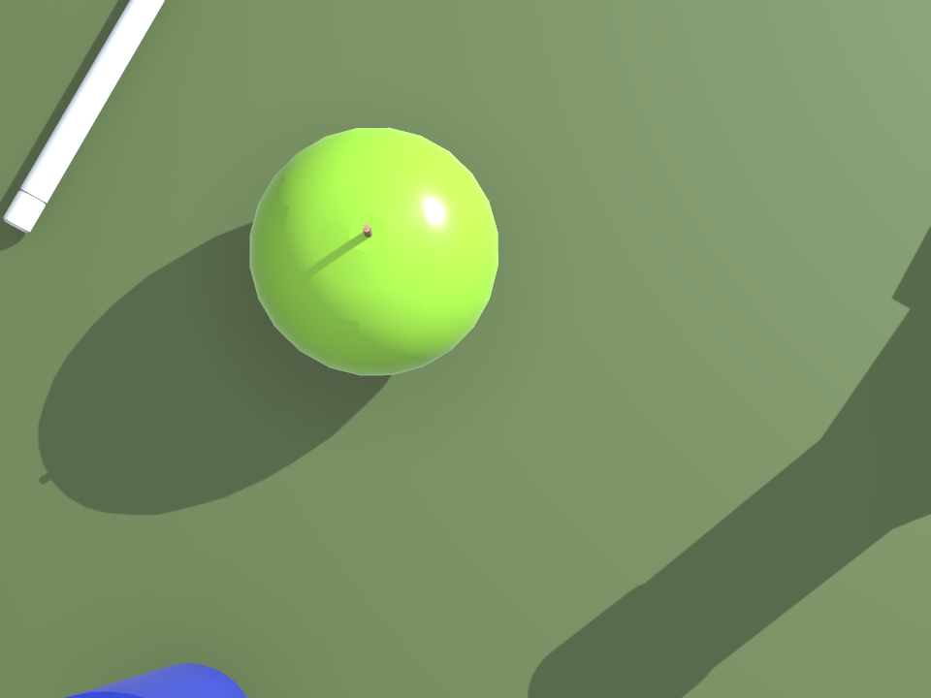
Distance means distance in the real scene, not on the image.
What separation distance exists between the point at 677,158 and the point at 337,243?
143mm

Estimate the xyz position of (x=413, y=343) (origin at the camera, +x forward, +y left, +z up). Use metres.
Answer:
(0.409, 0.016, 0.002)

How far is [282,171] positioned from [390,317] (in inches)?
2.38

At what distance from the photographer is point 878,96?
477 mm

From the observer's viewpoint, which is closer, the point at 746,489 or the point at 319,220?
the point at 319,220

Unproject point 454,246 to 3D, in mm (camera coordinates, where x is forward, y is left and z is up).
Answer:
(402, 3, 31)

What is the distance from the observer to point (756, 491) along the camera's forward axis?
0.47 m

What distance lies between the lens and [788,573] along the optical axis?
463mm

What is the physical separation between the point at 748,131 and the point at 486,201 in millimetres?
112

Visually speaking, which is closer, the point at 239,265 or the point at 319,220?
the point at 319,220

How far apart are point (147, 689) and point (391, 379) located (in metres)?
0.15

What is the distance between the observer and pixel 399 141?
1.350 feet

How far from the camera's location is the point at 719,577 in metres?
0.46

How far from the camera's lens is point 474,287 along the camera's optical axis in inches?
16.23

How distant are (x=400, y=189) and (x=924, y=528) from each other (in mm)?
222

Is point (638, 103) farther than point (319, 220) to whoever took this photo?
Yes

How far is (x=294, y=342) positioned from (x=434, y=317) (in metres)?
0.05

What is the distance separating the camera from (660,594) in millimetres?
462

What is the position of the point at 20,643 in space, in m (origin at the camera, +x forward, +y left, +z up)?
(0.457, 0.153, -0.101)

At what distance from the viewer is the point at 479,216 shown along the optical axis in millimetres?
414

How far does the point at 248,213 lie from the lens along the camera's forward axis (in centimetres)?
47.0
